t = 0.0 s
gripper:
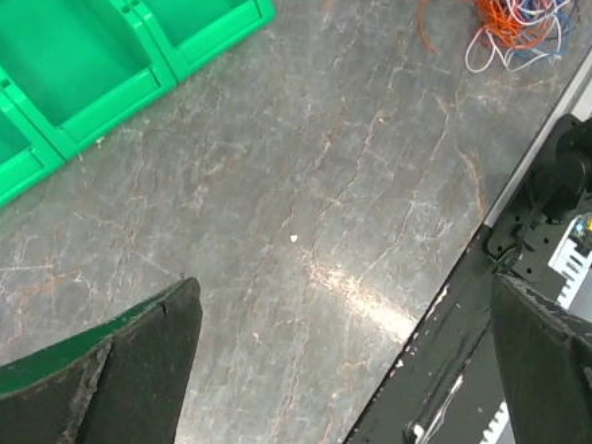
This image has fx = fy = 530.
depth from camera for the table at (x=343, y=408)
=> roughly 19.5 inches
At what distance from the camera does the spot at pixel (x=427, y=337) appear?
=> roughly 20.3 inches
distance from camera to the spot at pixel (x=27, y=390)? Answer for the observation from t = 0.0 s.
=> roughly 3.0 inches
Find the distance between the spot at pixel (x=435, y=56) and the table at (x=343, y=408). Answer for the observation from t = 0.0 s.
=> roughly 15.2 inches
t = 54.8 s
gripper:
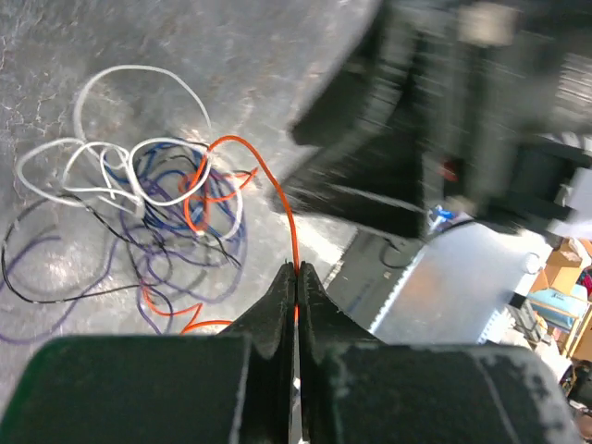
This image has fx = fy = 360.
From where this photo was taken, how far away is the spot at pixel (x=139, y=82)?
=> roughly 8.7 inches
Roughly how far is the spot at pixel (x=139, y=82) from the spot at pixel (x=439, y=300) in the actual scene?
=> roughly 19.4 inches
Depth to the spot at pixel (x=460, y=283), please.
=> roughly 22.6 inches
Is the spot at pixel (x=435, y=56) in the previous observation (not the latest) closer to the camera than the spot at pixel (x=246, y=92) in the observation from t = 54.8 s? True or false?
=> false
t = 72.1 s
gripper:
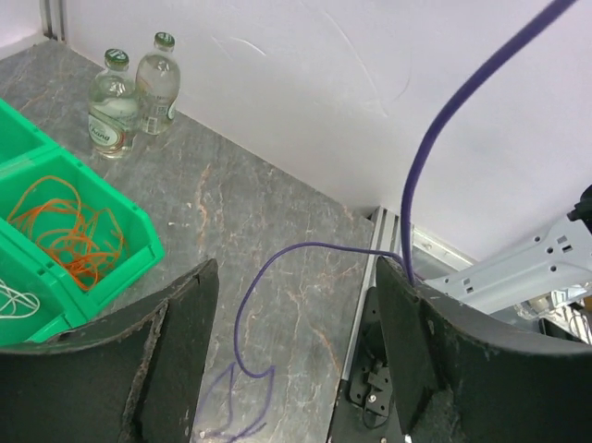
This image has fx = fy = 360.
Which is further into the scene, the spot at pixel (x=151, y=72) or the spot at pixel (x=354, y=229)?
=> the spot at pixel (x=354, y=229)
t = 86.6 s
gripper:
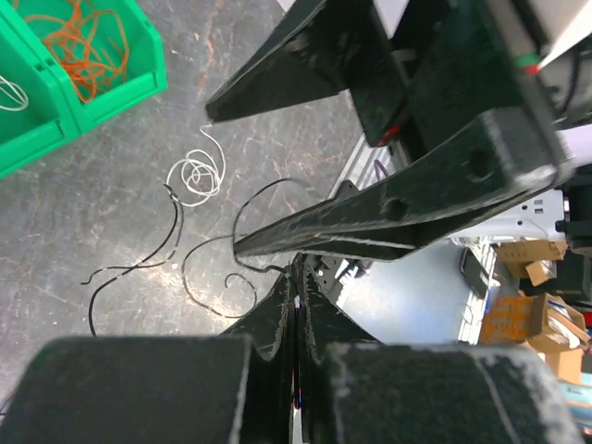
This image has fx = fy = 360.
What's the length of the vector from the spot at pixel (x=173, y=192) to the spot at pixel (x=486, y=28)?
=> roughly 16.7 inches
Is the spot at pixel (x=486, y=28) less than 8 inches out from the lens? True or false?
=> true
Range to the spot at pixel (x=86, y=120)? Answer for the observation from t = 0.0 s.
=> roughly 18.6 inches
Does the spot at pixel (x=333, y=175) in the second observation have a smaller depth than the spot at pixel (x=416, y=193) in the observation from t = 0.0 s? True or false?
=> true
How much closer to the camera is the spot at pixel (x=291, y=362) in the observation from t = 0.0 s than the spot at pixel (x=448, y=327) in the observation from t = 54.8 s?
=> 4.0 inches
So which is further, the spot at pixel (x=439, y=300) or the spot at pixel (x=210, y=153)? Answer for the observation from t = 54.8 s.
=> the spot at pixel (x=439, y=300)
